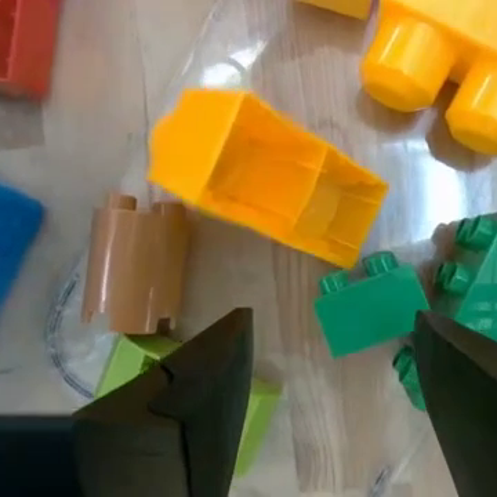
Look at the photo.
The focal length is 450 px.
1. If this photo is mirrored horizontally, which side of the tan cylinder at column 137, row 256 will the small green brick at column 367, row 308 be on, right or left?
Left.
2. If the image were flipped left-to-right, on which side of the tan cylinder at column 137, row 256 would the small green brick at column 367, row 308 be, left or right?
Left.
